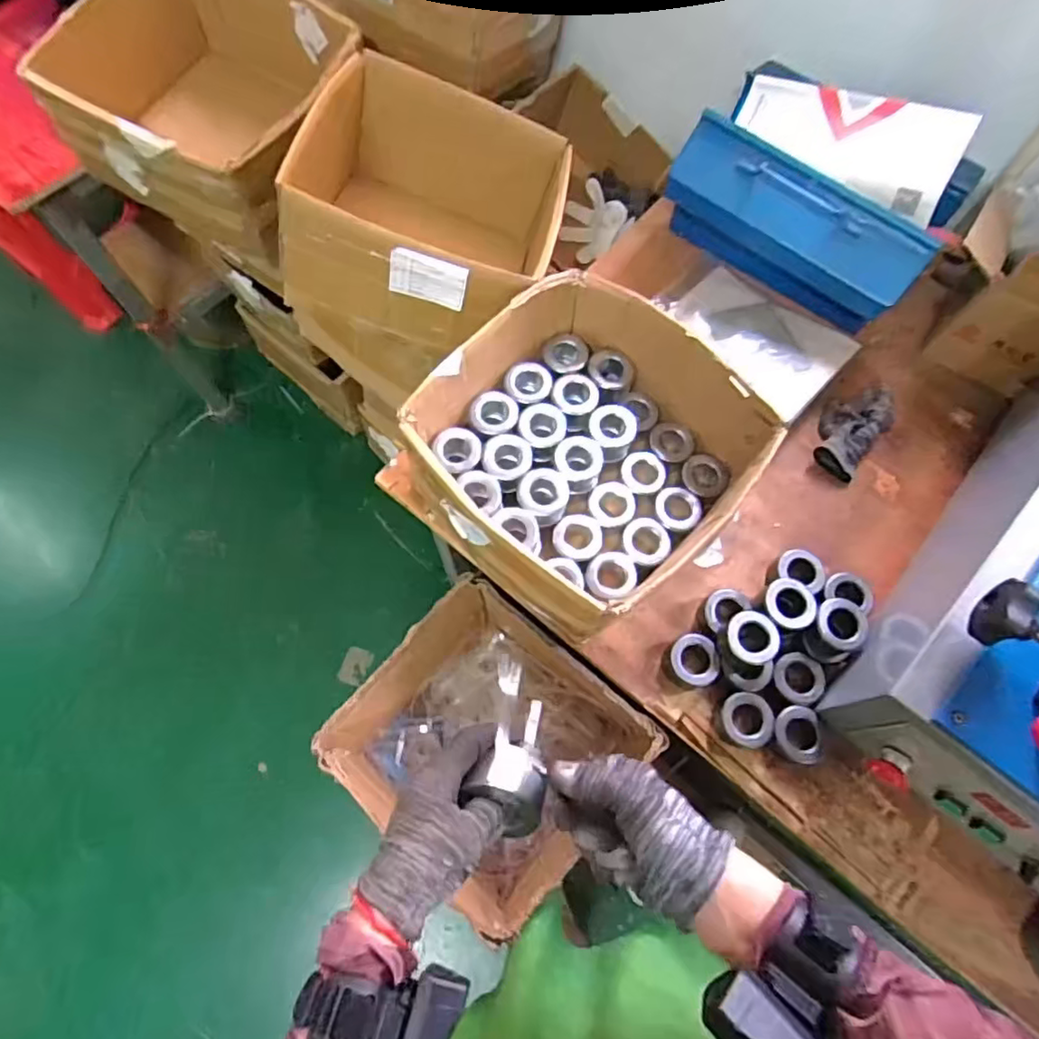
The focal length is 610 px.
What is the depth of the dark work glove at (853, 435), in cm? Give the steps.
Opposite edges: (883, 387), (821, 471)
Real size ≈ 14.6 cm
Size in pixels = √((883 − 821)² + (471 − 387)²) = 104 px
Depth = focal length × real size / size in pixels = 610 × 14.6 / 104 = 85.6 cm
